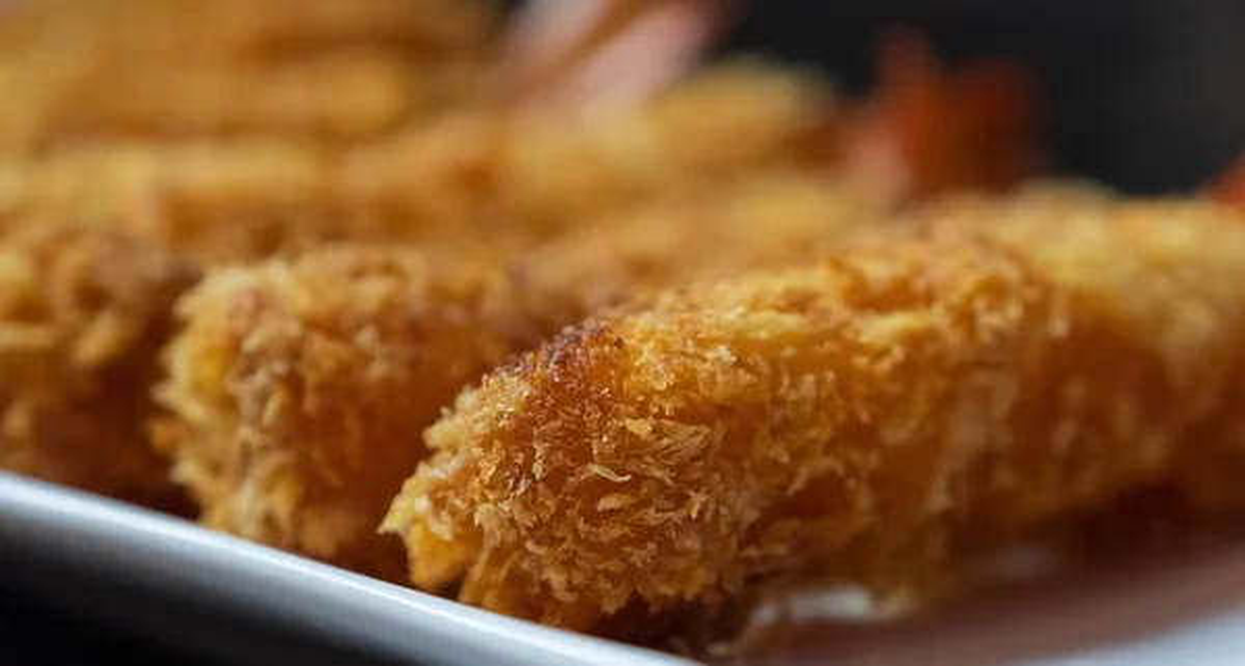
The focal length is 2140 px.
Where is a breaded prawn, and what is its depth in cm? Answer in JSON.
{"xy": [407, 345], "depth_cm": 22.4}
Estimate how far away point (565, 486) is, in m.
0.196
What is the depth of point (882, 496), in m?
0.220
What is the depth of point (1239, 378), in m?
0.250
